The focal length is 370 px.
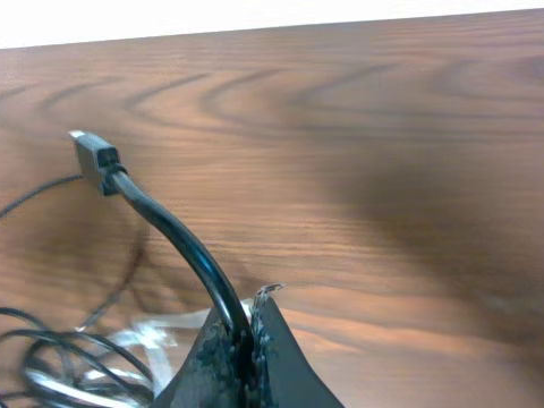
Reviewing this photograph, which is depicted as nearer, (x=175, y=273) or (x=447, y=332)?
(x=447, y=332)

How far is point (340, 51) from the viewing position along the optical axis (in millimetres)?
415

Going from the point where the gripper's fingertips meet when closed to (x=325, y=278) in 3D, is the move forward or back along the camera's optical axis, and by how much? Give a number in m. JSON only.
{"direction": "forward", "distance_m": 0.236}

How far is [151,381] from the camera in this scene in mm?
310

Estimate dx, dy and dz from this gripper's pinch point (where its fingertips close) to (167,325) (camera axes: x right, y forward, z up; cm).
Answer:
(-8.6, 23.1, -7.6)

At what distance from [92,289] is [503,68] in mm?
465

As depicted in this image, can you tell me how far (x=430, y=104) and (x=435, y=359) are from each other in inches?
9.40

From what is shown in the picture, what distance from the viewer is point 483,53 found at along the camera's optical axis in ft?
1.309

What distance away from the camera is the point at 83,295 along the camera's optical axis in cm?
34.0

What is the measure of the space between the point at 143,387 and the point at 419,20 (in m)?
0.468

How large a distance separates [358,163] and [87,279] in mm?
288

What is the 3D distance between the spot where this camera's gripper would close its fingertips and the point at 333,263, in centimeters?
24.9

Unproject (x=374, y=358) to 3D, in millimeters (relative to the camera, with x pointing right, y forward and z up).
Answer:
(82, 306, -125)

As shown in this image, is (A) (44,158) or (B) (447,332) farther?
(A) (44,158)

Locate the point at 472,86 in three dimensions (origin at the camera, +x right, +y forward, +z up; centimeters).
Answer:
(20.0, 38.6, 11.8)

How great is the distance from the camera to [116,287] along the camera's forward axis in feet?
1.118

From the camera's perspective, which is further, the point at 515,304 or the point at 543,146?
the point at 543,146

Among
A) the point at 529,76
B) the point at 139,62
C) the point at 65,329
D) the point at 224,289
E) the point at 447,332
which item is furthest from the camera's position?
the point at 139,62

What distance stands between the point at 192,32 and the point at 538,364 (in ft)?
1.547

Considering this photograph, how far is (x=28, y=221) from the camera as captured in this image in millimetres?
372

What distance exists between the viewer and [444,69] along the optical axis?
1.298 feet

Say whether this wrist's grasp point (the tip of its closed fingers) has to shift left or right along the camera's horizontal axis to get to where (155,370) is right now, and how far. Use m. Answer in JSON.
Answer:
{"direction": "left", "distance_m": 0.093}

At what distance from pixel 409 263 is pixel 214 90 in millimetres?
270

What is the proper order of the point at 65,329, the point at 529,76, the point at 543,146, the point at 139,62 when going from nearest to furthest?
the point at 65,329, the point at 543,146, the point at 529,76, the point at 139,62

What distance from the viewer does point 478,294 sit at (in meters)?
0.318

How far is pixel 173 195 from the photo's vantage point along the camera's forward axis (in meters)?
0.370

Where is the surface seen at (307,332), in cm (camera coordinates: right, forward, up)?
(3.0, 31.6, -10.9)
